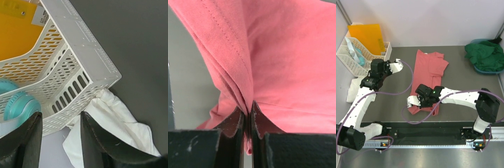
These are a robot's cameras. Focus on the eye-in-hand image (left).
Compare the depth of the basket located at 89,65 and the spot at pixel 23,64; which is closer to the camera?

the basket located at 89,65

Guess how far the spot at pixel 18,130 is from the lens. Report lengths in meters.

0.099 m

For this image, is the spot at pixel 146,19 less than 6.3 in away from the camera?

no

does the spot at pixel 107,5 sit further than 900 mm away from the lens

no

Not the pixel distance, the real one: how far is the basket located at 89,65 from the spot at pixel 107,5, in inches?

5.3 in

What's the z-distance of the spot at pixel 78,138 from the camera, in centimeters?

46.2 cm

